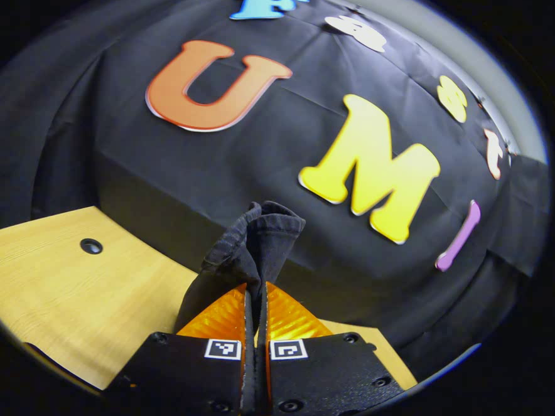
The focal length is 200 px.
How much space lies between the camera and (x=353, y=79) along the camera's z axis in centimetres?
37.2

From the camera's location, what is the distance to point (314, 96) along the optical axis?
0.37 m

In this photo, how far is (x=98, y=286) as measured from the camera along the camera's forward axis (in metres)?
0.21

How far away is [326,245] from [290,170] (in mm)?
198

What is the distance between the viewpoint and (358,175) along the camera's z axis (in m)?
0.41

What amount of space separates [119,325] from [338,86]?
66.9cm

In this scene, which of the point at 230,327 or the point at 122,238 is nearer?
the point at 230,327

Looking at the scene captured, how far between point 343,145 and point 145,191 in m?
0.44

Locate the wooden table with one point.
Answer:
(66, 295)

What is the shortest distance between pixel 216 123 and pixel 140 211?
27.5 centimetres

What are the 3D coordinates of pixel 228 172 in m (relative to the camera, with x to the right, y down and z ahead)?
(-0.096, -0.080, 0.377)

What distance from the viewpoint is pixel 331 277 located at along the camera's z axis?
0.44 metres

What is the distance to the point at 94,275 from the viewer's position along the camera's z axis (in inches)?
8.62

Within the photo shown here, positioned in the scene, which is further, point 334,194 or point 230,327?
point 334,194

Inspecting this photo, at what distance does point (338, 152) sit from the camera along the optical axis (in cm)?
39.5

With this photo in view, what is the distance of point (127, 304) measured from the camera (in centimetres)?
22.3

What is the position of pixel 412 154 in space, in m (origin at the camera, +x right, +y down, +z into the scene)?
(0.353, -0.151, 0.417)
